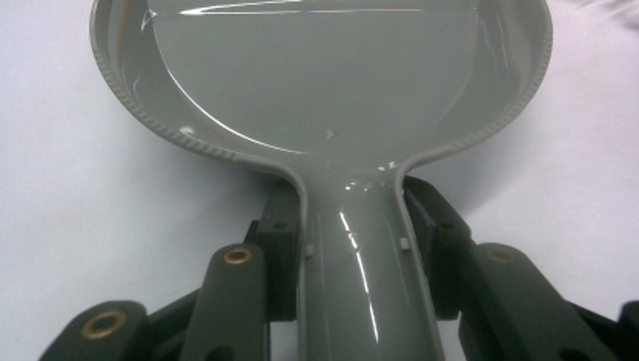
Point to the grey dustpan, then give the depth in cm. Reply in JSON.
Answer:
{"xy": [323, 97], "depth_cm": 13.3}

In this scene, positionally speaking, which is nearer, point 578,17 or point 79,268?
point 79,268

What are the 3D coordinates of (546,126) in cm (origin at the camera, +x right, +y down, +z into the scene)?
(10.6, -2.5, 15.5)

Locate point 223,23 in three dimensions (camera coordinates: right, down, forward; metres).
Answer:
(-0.046, -0.075, 0.158)

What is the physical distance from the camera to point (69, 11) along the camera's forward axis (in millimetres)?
197

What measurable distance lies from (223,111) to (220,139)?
1.8cm

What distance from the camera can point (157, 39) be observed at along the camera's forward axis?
151 mm

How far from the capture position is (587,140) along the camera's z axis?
151 mm

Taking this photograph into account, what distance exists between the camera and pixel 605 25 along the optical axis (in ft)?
0.618

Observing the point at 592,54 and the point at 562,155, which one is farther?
the point at 592,54

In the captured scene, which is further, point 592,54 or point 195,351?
point 592,54

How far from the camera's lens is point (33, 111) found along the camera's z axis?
0.161m

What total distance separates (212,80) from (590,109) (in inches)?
6.93

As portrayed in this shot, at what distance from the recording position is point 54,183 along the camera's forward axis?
0.142 metres

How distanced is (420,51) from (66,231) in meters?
0.168

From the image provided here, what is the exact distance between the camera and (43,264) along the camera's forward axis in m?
0.126

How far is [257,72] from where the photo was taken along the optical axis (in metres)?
0.141
